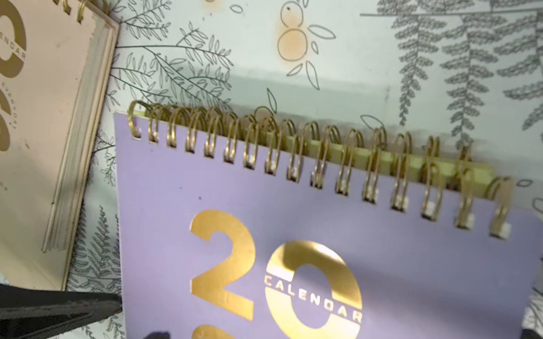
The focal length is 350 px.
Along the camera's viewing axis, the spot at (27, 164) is 224 millimetres out.
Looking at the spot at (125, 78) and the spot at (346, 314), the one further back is the spot at (125, 78).
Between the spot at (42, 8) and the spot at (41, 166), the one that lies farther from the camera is the spot at (41, 166).
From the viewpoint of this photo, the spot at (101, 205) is 222 millimetres away.
